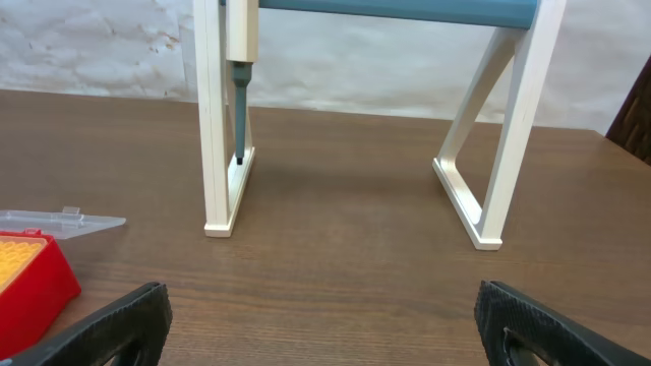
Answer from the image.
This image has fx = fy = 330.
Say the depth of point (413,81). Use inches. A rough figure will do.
24 inches

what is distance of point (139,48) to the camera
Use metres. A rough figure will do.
0.57 metres

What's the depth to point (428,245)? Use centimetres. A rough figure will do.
36 centimetres

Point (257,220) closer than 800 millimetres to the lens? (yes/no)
yes

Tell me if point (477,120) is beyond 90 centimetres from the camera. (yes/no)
no

